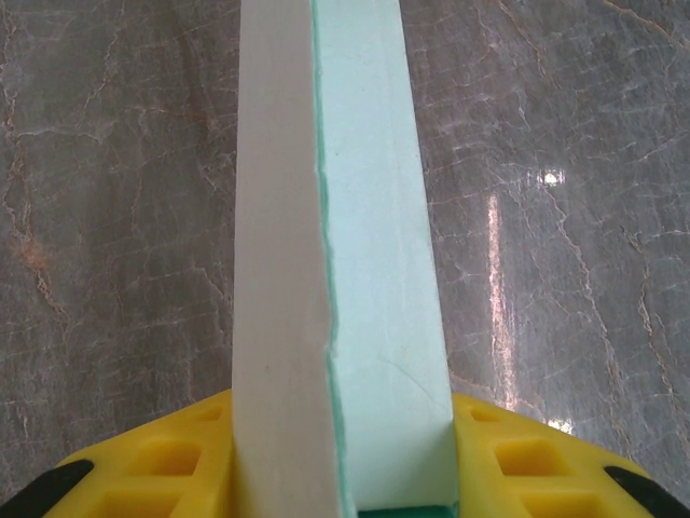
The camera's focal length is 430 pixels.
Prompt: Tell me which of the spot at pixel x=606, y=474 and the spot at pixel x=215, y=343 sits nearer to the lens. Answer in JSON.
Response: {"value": "spot at pixel x=606, y=474"}

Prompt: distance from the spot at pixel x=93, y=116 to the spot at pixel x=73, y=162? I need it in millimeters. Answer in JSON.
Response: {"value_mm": 26}

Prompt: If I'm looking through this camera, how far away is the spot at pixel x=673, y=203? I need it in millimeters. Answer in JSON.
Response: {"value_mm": 221}

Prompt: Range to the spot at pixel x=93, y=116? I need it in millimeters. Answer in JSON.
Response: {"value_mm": 209}

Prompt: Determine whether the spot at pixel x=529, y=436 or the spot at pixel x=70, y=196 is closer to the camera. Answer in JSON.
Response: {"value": "spot at pixel x=529, y=436"}

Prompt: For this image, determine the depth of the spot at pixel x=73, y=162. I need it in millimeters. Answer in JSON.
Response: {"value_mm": 202}

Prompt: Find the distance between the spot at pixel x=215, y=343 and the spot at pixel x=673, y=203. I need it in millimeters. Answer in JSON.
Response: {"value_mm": 243}

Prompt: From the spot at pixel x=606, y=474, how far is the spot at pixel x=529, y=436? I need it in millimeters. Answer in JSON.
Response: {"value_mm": 12}

